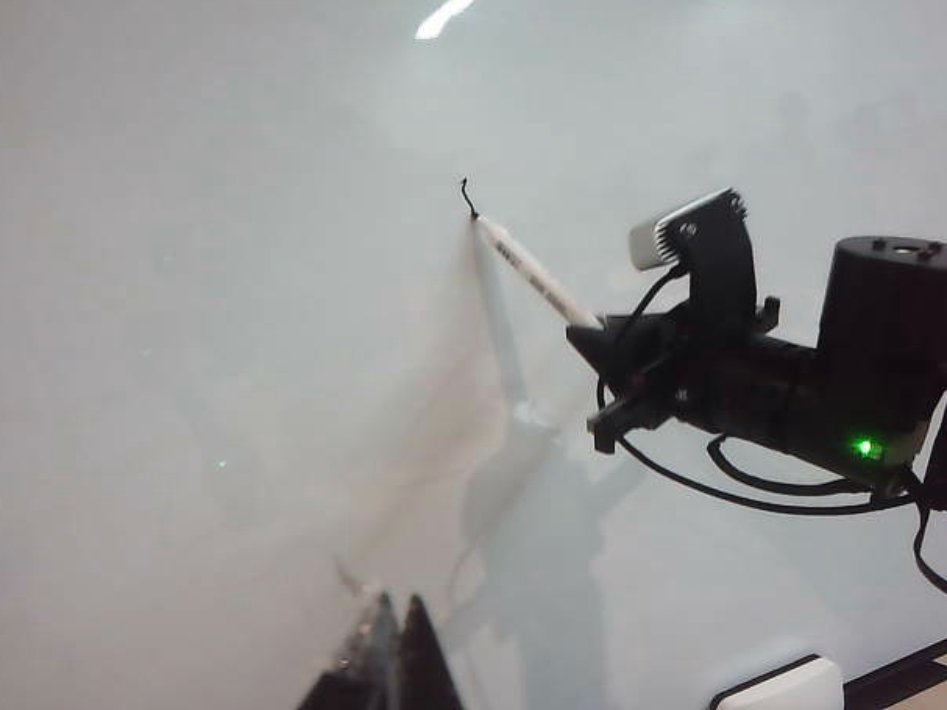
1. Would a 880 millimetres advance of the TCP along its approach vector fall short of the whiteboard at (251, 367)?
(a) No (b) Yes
a
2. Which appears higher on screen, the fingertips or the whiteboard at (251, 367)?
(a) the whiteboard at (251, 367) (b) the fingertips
a
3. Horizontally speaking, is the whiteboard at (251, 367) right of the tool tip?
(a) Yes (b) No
b
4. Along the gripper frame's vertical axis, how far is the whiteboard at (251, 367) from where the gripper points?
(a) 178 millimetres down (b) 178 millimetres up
a
